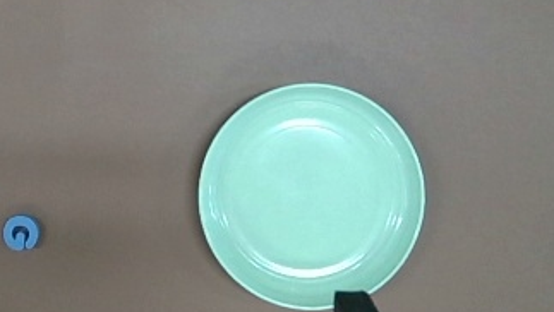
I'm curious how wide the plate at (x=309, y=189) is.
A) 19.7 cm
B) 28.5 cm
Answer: A
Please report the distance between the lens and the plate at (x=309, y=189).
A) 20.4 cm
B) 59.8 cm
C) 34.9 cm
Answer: B
